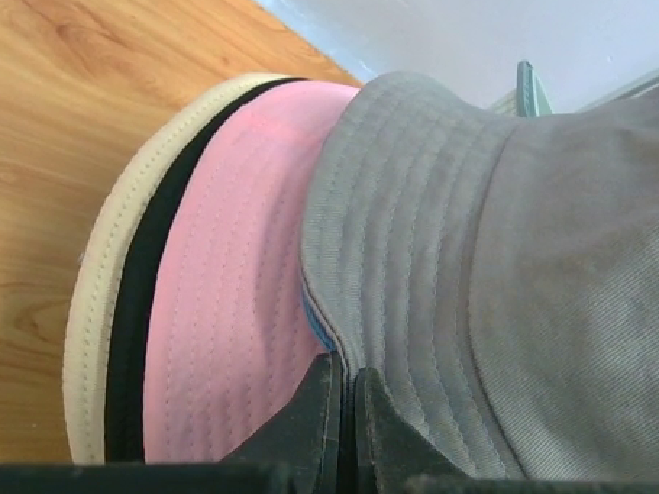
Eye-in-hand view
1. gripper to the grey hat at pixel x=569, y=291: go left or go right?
Right.
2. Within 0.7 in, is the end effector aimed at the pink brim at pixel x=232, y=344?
no
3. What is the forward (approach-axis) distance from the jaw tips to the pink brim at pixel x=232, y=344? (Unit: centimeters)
Close to 1.2 cm.
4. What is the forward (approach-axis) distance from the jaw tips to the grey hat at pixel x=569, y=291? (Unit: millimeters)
Looks like 12 mm.
